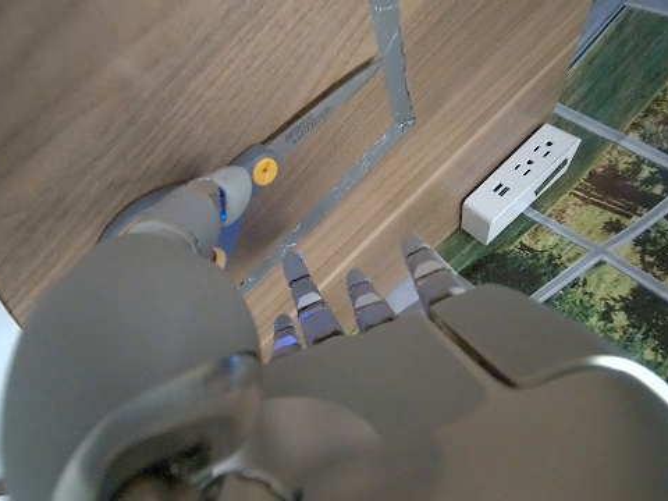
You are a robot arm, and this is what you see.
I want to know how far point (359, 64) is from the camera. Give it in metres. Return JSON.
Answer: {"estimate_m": 0.20}
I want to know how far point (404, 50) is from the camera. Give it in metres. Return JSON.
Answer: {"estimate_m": 0.21}
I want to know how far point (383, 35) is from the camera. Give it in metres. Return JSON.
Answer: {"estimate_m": 0.20}
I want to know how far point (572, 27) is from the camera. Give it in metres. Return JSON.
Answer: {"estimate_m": 0.34}
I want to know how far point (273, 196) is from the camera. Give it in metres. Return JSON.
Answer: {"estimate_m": 0.22}
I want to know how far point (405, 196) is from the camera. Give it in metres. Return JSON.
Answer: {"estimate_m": 0.34}
